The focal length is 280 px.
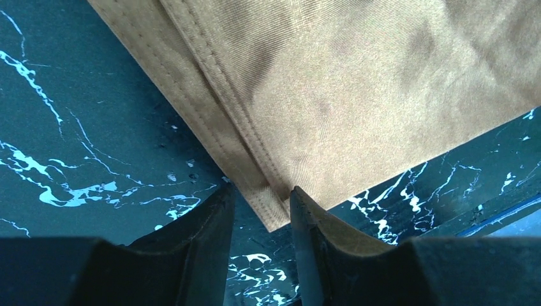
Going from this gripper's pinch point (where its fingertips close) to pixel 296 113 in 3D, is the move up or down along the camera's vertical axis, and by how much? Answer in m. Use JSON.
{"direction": "up", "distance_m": 0.037}

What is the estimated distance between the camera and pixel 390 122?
0.148 meters

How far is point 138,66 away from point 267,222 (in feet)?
0.389

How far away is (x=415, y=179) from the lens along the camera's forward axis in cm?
21.0

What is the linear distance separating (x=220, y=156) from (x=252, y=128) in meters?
0.021

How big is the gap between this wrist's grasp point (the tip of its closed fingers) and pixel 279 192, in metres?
0.015

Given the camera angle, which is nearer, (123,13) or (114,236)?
(123,13)

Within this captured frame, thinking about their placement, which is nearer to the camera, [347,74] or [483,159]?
[347,74]

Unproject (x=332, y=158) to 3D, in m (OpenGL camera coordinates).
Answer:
(0.037, -0.002, -0.154)

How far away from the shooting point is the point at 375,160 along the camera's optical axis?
0.168 m

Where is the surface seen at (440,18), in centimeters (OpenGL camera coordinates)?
(7.4, 5.8, -11.5)

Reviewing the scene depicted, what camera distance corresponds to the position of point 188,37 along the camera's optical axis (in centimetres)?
8.9

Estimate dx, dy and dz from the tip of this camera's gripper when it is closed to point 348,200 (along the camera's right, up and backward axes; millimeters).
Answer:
(63, -15, -52)

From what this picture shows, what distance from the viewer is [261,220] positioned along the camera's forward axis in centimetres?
18.4

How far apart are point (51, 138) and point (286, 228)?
150mm

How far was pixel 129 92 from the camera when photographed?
0.330 ft

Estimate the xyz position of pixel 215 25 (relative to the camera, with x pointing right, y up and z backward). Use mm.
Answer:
(-16, 43, -90)

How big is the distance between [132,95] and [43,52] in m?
0.028

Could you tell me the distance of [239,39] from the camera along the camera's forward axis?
3.75 inches

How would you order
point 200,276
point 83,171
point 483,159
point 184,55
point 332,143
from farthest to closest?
point 483,159, point 332,143, point 83,171, point 184,55, point 200,276

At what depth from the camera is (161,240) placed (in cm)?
7.3

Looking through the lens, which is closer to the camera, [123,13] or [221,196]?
[123,13]

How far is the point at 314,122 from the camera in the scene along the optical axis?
13.1 centimetres

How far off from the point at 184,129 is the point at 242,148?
1.08 inches

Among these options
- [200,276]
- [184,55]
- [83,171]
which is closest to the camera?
[200,276]

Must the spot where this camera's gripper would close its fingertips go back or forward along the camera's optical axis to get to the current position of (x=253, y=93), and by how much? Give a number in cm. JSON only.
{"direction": "back", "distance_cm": 3.9}

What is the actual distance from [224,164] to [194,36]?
62 mm
